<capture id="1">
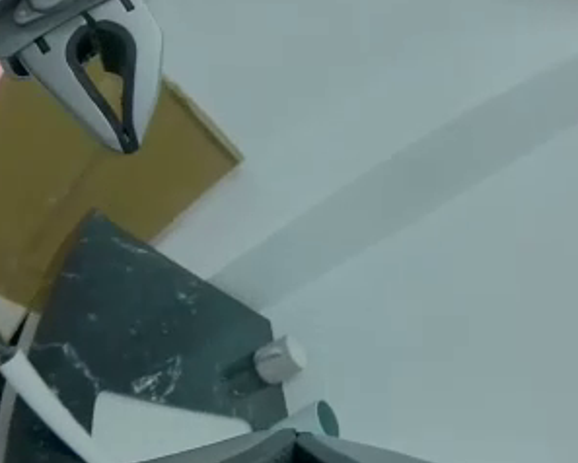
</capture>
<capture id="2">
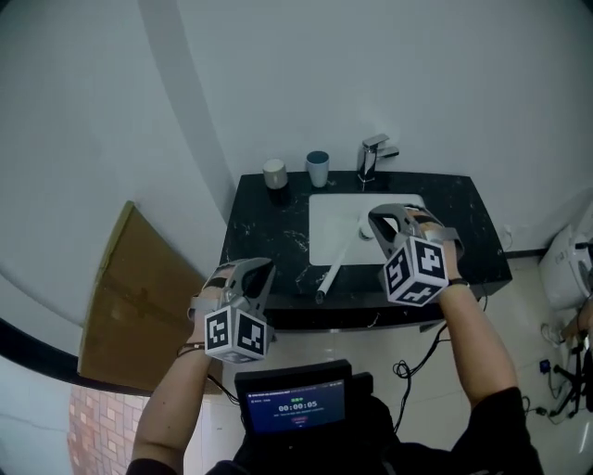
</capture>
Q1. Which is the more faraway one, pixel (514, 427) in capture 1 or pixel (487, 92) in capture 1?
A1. Pixel (487, 92) in capture 1

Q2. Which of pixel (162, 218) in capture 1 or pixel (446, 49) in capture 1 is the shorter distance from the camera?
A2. Pixel (446, 49) in capture 1

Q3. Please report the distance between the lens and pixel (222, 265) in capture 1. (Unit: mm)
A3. 754 mm

